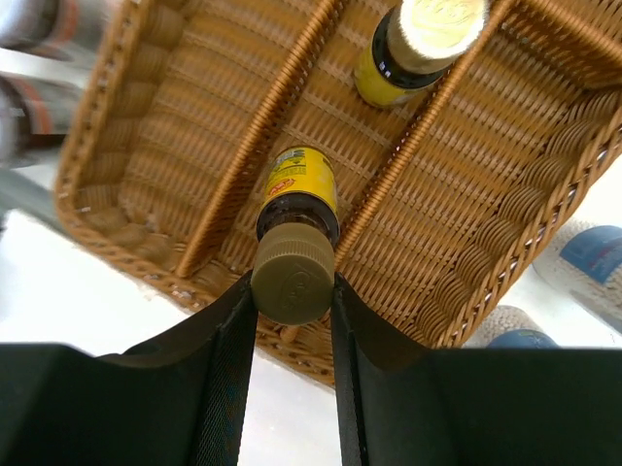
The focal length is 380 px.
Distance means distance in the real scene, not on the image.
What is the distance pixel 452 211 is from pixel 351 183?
0.263 ft

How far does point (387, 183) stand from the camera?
0.774 feet

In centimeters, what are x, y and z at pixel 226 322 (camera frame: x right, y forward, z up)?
(-2.1, 9.4, -2.1)

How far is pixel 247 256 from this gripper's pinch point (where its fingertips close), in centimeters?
17.1

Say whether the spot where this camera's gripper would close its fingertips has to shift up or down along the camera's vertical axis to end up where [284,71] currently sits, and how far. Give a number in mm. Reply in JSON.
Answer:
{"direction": "up", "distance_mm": 115}

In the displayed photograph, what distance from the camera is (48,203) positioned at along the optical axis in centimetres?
32.3

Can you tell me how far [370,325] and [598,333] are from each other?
1.048ft

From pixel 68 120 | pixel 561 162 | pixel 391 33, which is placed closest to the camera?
pixel 391 33

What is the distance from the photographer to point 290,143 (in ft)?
0.940

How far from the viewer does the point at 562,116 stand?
0.265m

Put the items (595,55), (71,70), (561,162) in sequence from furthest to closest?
(71,70)
(561,162)
(595,55)

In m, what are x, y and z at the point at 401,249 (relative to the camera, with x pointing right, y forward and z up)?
(0.071, 0.300, -0.009)

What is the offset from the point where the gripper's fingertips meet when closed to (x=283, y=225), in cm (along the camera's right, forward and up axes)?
(-0.4, -0.3, 2.2)

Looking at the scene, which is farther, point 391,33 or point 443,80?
point 443,80

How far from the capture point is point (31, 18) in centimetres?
20.3

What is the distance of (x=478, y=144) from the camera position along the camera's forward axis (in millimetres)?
275

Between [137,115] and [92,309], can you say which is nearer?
[137,115]

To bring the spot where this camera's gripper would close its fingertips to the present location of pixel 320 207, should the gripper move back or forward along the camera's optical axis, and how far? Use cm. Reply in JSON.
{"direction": "forward", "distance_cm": 1.9}

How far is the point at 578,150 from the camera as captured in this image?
0.230 meters

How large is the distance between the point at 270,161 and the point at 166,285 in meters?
0.119

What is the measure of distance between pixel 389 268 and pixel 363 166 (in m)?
0.083

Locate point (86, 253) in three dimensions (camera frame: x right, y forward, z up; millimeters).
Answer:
(-197, 330, -13)

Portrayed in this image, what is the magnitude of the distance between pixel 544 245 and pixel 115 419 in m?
0.257

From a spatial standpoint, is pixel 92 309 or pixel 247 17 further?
pixel 92 309

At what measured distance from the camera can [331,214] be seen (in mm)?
170

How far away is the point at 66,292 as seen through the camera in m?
0.343

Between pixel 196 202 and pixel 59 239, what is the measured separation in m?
0.133
